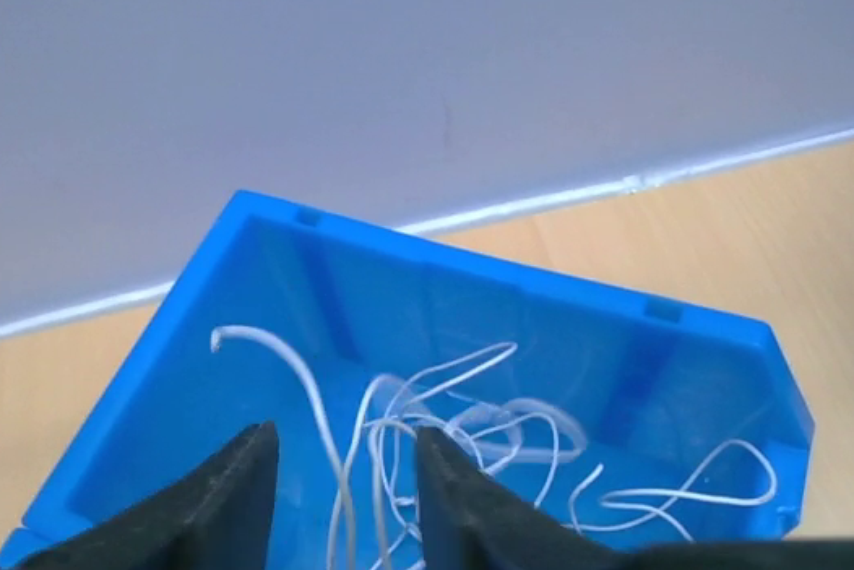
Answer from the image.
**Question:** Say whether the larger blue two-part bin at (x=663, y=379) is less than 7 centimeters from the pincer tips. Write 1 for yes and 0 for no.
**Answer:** 0

